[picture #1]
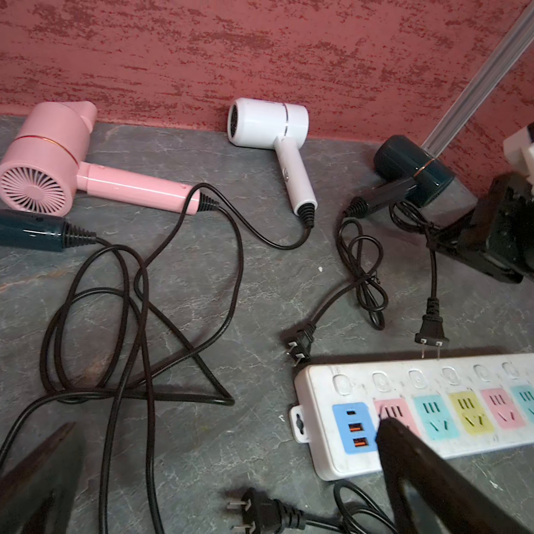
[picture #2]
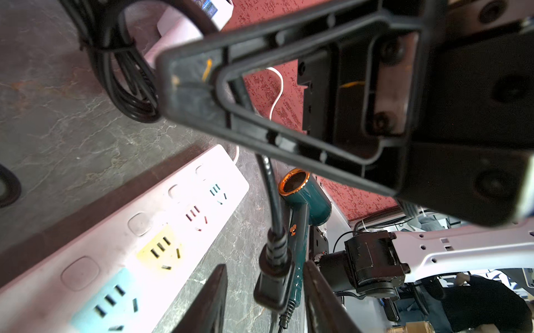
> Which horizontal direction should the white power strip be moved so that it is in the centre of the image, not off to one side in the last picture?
right
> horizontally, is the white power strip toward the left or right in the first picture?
right
